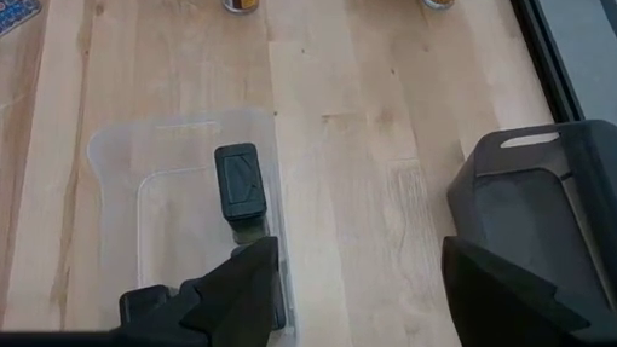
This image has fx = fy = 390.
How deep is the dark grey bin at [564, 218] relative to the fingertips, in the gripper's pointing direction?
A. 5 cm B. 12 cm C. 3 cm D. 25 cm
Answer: D. 25 cm
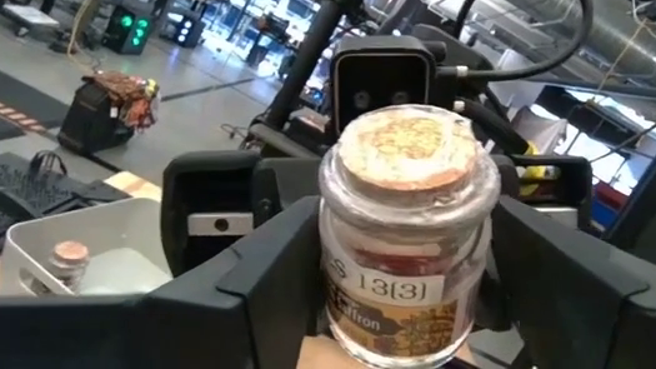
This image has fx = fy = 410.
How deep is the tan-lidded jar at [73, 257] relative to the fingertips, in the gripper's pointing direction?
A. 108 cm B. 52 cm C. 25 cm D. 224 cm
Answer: C. 25 cm
